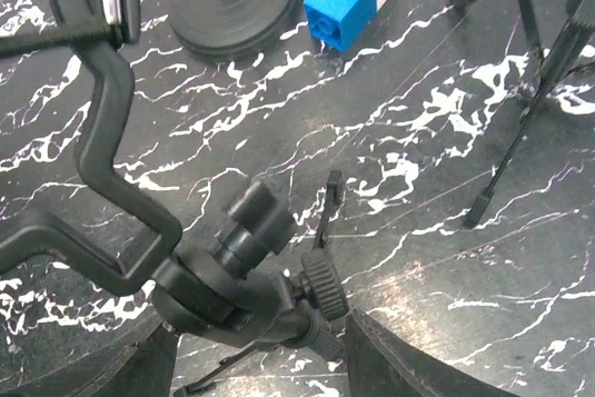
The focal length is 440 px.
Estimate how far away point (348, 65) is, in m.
0.310
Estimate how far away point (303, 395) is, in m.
0.273
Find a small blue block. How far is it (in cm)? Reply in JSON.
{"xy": [338, 13], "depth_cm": 28.4}
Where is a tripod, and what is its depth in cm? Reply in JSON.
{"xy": [593, 10], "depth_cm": 18.9}
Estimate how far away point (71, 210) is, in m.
0.348
